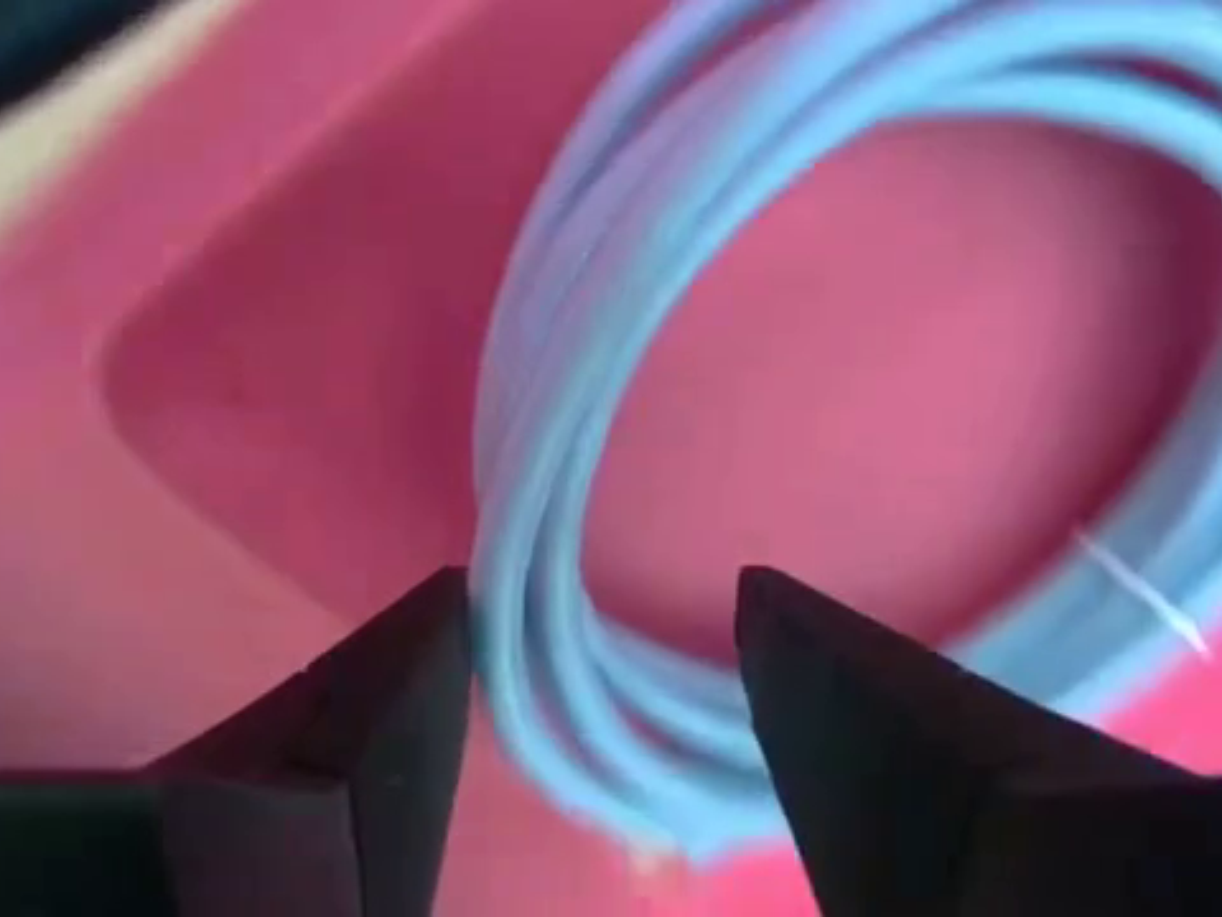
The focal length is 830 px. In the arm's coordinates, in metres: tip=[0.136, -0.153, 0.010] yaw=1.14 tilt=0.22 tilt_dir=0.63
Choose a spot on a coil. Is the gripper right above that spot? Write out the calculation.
Coil: at (568, 485)
Going straight down, the gripper lands at: (602, 590)
Gap right in the picture ≈ -0.006 m
Gap up in the picture ≈ 0.017 m
Picture right, in the arm's axes = (cos(yaw), sin(yaw)) = (cos(1.14), sin(1.14)) = (0.418, 0.909)
Picture up, in the arm's axes = (-sin(yaw), cos(yaw)) = (-0.909, 0.418)
Move = gap right × picture right + gap up × picture up = -0.006 × (0.418, 0.909) + 0.017 × (-0.909, 0.418) = (-0.018, 0.002) m
New position = tip + move = (0.136, -0.153) + (-0.018, 0.002) = (0.118, -0.151) m
Distance to move = √((-0.018)² + 0.002²) = 0.018 m
Lined up (within 0.02 m)? 0.018 < 0.02, so yes
